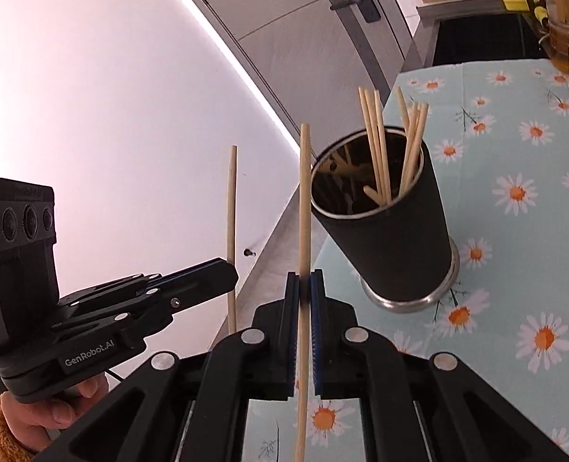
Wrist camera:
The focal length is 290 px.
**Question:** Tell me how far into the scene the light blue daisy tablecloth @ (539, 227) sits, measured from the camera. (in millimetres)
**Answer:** approx. 232 millimetres

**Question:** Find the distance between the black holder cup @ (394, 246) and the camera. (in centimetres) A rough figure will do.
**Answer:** approx. 21 centimetres

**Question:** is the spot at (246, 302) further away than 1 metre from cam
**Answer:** yes

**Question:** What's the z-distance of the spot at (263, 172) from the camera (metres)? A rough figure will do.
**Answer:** approx. 1.71 metres

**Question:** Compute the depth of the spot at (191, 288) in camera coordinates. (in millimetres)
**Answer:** approx. 149 millimetres

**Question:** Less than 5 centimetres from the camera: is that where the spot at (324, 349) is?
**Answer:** no

